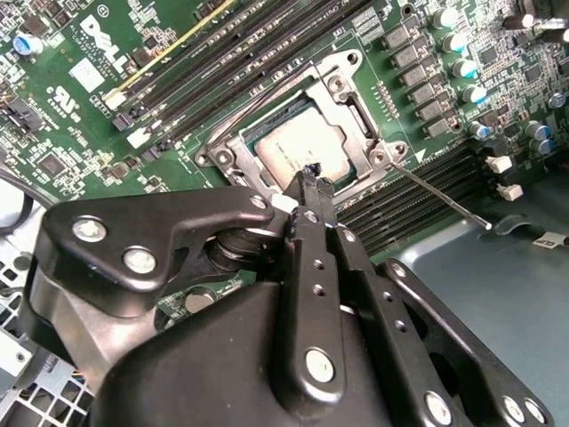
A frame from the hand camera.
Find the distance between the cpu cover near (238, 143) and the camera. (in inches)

7.3 inches

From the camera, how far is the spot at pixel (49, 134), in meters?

0.189 meters

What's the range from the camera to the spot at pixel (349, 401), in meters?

0.066 meters

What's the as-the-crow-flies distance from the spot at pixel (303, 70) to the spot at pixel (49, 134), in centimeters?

14.1 centimeters

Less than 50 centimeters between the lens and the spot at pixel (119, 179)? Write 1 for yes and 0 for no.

1

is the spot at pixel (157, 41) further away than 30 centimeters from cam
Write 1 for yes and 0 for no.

0

